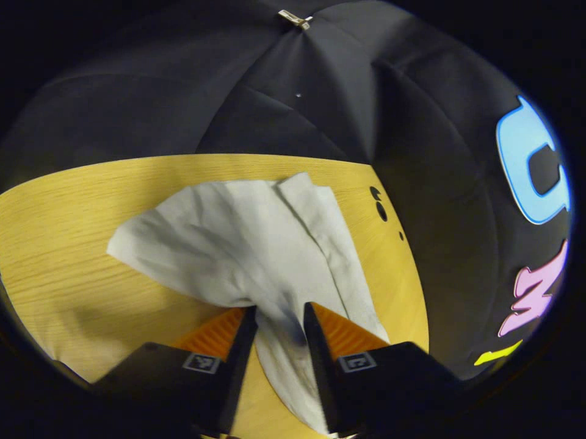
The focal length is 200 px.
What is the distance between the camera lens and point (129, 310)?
0.072 meters

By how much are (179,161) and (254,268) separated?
119mm

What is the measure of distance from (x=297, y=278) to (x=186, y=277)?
0.300 ft

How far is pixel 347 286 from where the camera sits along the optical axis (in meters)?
0.202

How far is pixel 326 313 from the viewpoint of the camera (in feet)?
0.367

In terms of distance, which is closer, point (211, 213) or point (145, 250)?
point (145, 250)

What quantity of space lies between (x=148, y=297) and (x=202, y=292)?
37mm

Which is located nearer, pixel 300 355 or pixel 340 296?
pixel 300 355

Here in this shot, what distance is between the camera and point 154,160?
12.4 centimetres

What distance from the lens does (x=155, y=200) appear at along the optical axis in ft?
0.379

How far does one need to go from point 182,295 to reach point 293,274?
0.092 meters

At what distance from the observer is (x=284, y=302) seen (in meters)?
0.140

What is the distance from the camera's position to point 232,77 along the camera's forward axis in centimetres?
32.9

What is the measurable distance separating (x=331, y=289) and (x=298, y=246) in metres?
0.063

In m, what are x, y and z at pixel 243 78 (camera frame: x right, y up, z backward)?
(-0.109, 0.386, -0.341)

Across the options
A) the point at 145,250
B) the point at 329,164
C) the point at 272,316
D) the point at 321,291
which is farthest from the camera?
the point at 329,164

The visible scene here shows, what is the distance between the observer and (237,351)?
68mm

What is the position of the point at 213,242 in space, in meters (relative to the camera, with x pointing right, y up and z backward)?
(-0.054, -0.018, -0.124)

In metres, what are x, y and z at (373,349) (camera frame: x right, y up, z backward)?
(0.041, -0.070, -0.068)

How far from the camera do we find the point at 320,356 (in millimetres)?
70

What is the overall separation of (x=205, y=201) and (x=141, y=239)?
0.181 ft

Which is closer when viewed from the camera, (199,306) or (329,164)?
(199,306)

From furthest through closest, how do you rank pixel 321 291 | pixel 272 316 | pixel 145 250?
pixel 321 291, pixel 272 316, pixel 145 250
